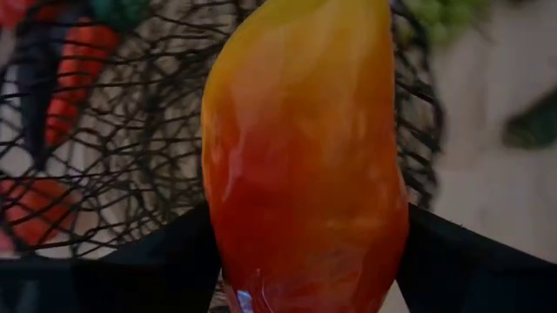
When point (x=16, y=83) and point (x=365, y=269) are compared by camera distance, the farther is point (x=16, y=83).
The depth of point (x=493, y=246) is 6.6 cm.
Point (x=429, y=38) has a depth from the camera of 29.7 cm.
